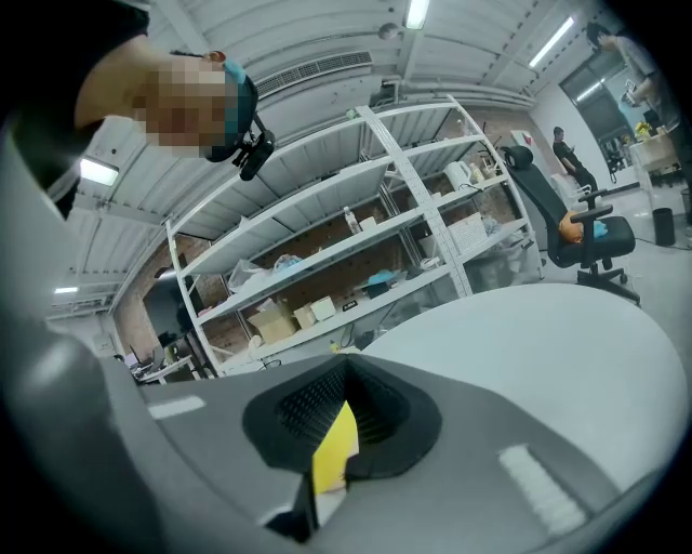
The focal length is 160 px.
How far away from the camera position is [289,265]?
1007mm

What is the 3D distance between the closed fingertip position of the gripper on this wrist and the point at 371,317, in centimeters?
148.9

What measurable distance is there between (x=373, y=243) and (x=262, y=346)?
1298 millimetres

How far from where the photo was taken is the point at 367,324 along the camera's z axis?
4.993 feet

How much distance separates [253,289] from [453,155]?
6.620ft

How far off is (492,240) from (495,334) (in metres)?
1.103

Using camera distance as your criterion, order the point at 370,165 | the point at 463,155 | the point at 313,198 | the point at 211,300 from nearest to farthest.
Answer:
the point at 370,165
the point at 313,198
the point at 463,155
the point at 211,300

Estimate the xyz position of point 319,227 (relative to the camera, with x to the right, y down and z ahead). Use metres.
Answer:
(-0.283, -0.457, 1.577)

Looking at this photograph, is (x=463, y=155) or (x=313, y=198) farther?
(x=463, y=155)

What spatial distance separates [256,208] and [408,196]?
1.525 meters

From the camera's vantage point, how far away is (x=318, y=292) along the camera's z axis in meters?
1.596

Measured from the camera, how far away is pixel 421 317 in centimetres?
38.6

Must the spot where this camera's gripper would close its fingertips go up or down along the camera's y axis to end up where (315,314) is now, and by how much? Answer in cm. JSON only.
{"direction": "down", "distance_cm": 21.8}

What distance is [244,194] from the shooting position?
1166 mm

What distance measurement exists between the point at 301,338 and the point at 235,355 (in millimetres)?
793

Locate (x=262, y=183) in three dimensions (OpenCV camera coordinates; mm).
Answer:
(-707, -745, 1157)

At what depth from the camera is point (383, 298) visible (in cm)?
98.7

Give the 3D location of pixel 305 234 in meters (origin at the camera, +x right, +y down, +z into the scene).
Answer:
(-0.426, -0.396, 1.584)

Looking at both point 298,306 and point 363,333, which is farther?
point 298,306

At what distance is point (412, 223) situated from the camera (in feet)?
4.801

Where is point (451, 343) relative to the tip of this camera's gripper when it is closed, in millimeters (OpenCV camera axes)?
(205, 81, 162)

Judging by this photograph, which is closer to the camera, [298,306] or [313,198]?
[313,198]

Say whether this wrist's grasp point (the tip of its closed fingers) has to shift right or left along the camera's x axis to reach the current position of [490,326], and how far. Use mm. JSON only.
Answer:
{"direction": "right", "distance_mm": 276}

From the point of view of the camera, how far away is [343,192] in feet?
3.770

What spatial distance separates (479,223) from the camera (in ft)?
3.114

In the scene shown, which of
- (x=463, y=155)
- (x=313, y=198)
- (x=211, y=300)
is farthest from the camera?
(x=211, y=300)

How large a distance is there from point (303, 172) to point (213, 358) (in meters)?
1.741
